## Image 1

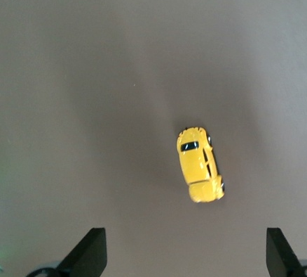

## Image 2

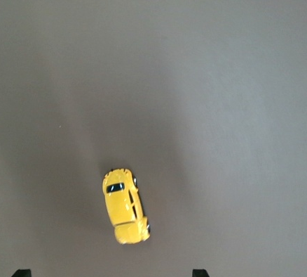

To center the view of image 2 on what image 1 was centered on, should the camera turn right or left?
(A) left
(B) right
A
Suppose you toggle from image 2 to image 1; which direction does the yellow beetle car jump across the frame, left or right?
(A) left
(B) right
B
